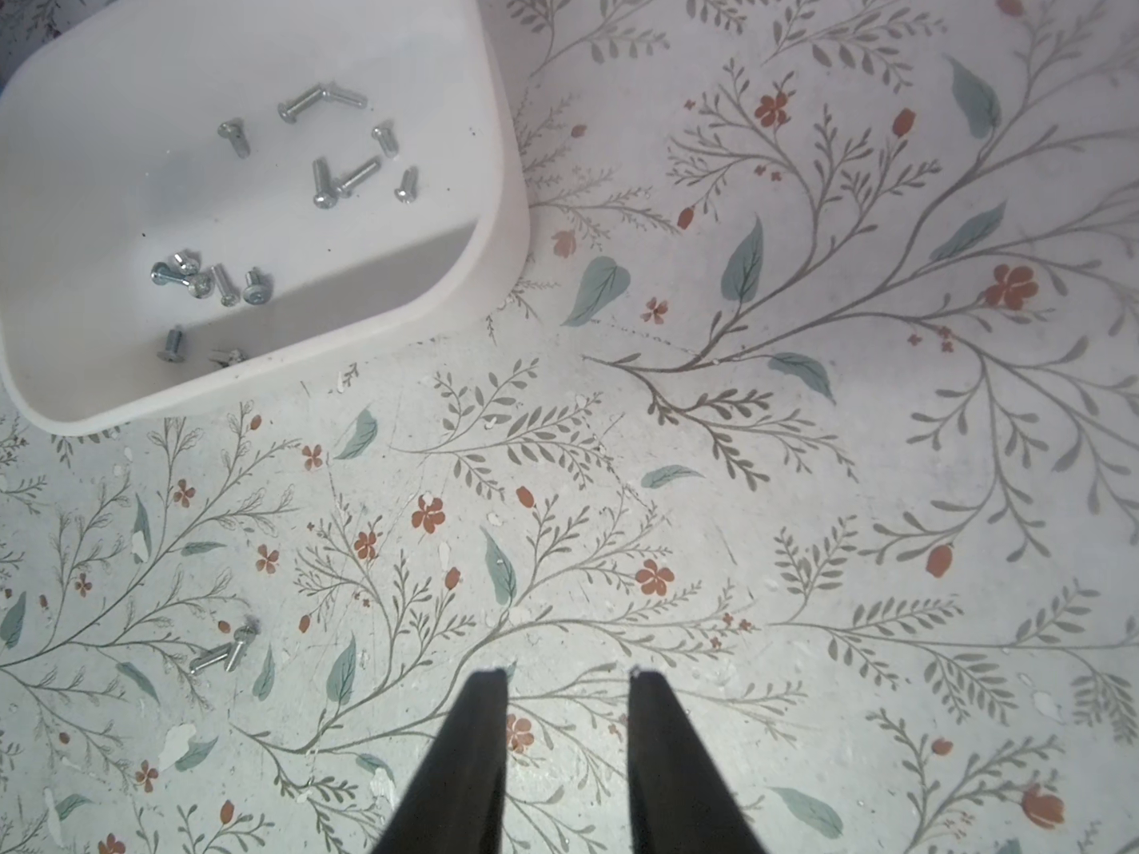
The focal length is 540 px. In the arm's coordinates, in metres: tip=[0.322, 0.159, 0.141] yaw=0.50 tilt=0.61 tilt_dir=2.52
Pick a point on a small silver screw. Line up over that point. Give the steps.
Small silver screw: pixel (365, 171)
Spot straight below the gripper: (659, 557)
Gap right in the image ≈ -0.139 m
Gap up in the image ≈ 0.165 m
Image right, in the arm's axes = (cos(yaw), sin(yaw)) = (cos(0.50), sin(0.50)) = (0.878, 0.479)
Image up, in the arm's axes = (-sin(yaw), cos(yaw)) = (-0.479, 0.878)
Move = gap right × image right + gap up × image up = -0.139 × (0.878, 0.479) + 0.165 × (-0.479, 0.878) = (-0.201, 0.078) m
Goal = tip + move = (0.322, 0.159) + (-0.201, 0.078) = (0.121, 0.237) m
Length of the move = √((-0.201)² + 0.078²) = 0.216 m
Lined up to begin with (within 0.02 m)? 0.216 ≥ 0.02, so no
